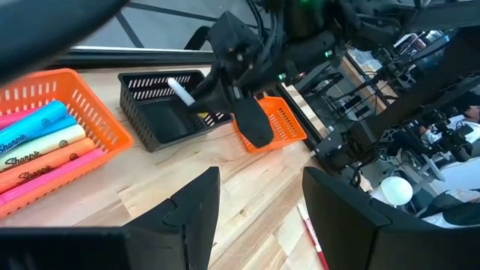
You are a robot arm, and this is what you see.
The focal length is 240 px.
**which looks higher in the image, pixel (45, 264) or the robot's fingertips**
the robot's fingertips

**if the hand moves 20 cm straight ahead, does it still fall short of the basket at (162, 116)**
yes

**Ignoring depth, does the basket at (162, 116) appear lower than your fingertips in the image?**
no

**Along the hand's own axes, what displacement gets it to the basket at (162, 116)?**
138 mm to the left, 46 mm down and 280 mm forward

